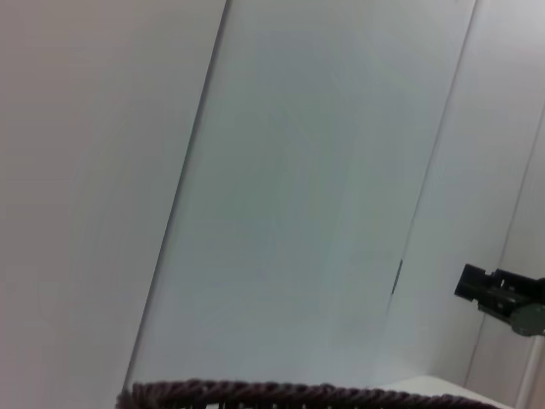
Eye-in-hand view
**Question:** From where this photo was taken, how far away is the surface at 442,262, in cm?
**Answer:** In this image, the depth of the surface at 442,262 is roughly 80.8 centimeters.

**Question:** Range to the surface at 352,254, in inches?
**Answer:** The camera sees the surface at 352,254 at a depth of 24.8 inches.

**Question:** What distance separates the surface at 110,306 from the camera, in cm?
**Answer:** Relative to the camera, the surface at 110,306 sits at a depth of 44.0 centimeters.

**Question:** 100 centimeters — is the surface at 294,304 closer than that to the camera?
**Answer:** yes

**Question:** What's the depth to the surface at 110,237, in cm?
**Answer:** The distance between the lens and the surface at 110,237 is 42.0 centimeters.

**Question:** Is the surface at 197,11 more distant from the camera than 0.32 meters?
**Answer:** yes

